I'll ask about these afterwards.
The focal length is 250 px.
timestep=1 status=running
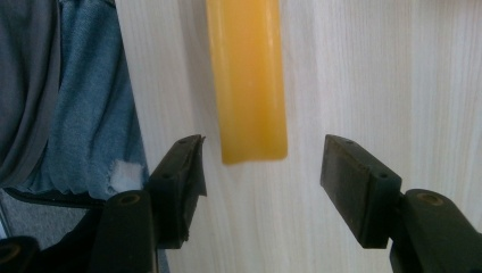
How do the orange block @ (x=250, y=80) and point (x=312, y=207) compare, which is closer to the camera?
the orange block @ (x=250, y=80)
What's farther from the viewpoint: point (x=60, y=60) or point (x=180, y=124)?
point (x=60, y=60)
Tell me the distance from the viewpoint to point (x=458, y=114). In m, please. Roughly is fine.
0.17 m
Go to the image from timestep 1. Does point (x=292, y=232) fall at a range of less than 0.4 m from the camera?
yes
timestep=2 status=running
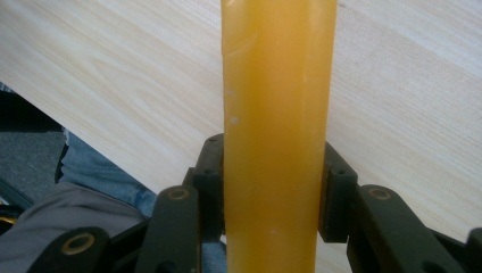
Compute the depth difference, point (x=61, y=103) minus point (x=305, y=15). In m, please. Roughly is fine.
0.15 m
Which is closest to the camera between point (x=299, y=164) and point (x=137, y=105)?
point (x=299, y=164)
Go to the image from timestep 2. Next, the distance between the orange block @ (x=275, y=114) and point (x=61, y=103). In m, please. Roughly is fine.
0.21 m
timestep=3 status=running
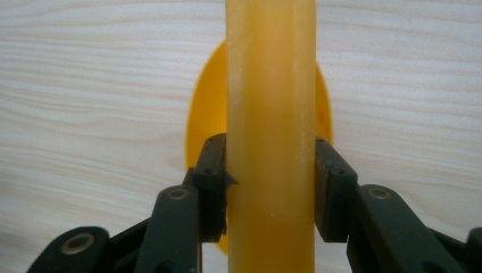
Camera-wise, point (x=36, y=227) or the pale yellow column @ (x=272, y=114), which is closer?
the pale yellow column @ (x=272, y=114)
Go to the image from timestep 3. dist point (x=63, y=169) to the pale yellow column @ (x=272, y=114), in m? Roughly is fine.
0.23 m
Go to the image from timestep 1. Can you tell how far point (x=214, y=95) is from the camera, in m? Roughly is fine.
0.17 m
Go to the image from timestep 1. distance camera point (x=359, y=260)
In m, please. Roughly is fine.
0.20 m
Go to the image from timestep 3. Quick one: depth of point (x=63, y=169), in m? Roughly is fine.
0.23 m
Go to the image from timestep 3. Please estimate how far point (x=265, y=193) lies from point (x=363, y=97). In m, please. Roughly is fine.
0.12 m
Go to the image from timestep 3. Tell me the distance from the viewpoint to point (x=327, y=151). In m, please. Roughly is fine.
0.09 m
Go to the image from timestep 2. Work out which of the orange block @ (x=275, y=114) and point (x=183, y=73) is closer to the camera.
the orange block @ (x=275, y=114)
